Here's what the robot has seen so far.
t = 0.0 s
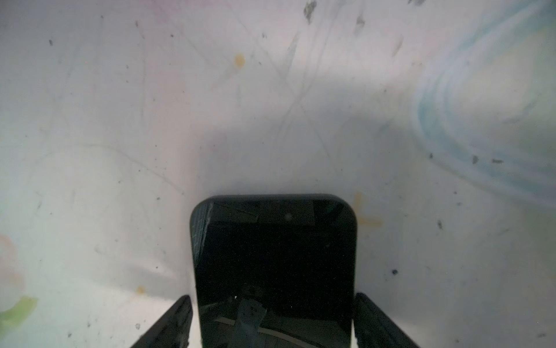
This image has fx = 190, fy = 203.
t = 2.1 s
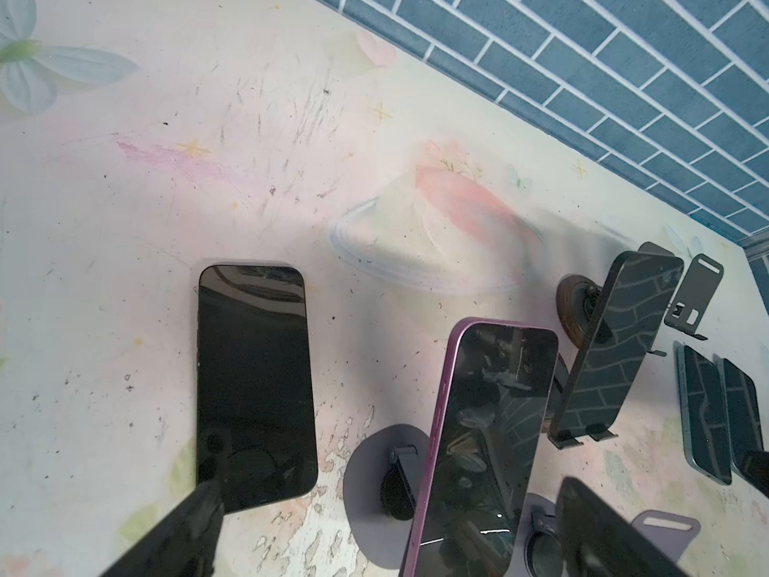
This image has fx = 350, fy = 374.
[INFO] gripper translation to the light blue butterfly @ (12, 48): left 26.4cm / up 11.9cm / forward 24.3cm
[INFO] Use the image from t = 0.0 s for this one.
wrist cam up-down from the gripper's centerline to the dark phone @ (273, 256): up 2.3cm
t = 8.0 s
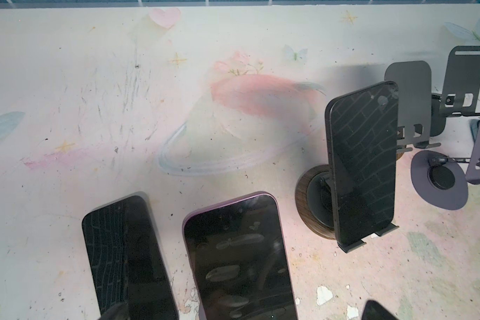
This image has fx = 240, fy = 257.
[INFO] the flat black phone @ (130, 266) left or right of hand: left
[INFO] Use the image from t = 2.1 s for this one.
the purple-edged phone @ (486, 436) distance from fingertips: 10.6cm
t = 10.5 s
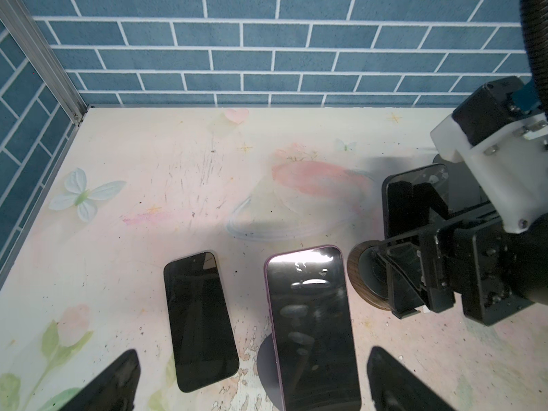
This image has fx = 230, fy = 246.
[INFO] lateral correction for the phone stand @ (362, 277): right 15.4cm
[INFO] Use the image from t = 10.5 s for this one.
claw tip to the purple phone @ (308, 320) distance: 11.9cm
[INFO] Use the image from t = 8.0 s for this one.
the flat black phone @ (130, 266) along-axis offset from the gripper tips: 13.4cm
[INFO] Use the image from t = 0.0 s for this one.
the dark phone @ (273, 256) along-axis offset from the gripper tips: 0.6cm
